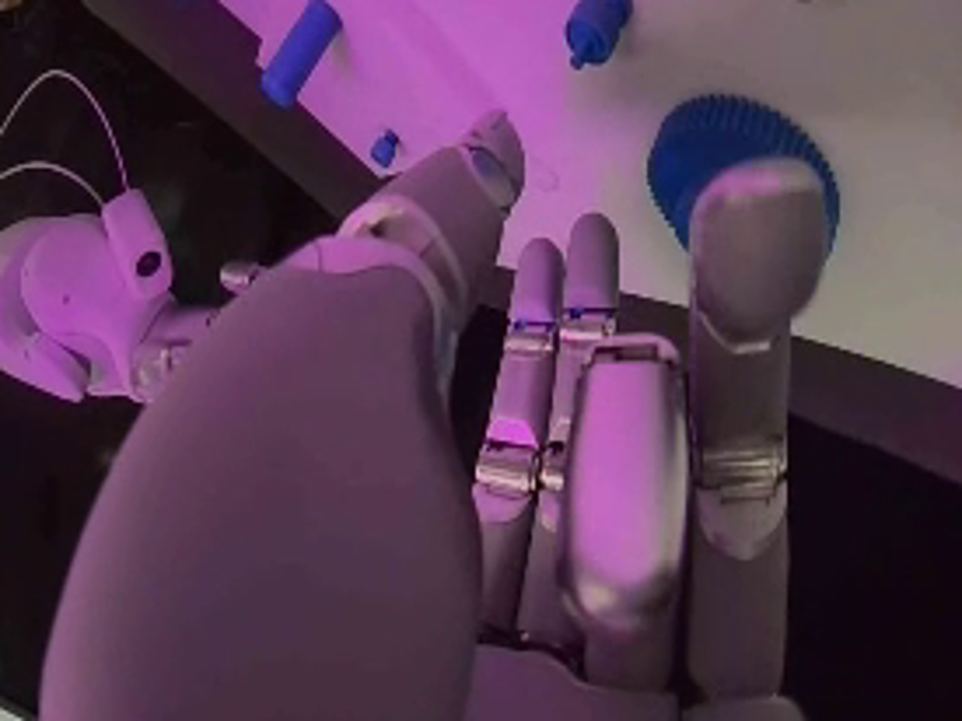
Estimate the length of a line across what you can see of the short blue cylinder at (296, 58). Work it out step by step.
Physical span ≈ 4.0 cm
Edge pixels: (271, 100), (330, 5)
Span in the image = √((330 - 271)² + (100 - 5)²) = 112 px
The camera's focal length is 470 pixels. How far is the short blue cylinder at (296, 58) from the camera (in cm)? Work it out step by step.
Distance from the camera = focal length · physical span / span in the image = 470 · 4.0 / 112 = 16.8 cm
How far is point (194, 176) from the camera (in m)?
1.03
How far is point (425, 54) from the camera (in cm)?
17.0
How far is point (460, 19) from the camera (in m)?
0.15
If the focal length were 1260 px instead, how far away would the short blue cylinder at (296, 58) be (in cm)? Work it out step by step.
Distance from the camera = focal length · physical span / span in the image = 1260 · 4.0 / 112 = 45.0 cm
